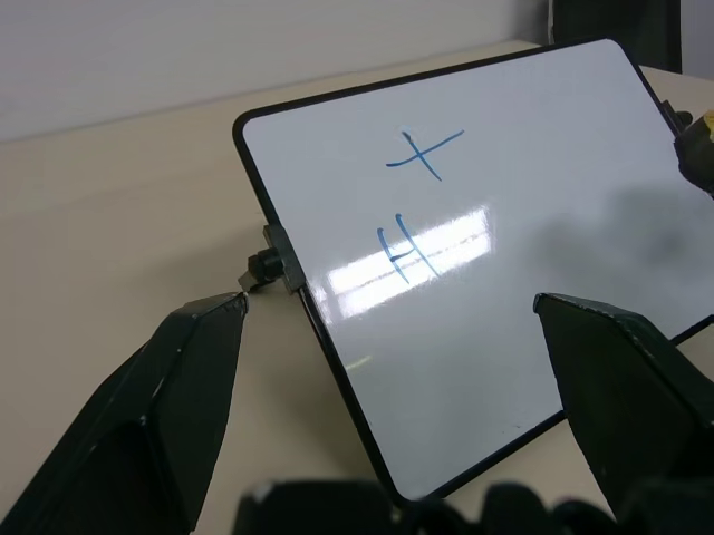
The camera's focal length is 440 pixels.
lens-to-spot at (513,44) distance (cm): 82.4
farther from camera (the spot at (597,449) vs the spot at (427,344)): spot at (427,344)
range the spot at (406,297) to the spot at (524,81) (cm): 16.4
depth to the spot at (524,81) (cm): 27.1
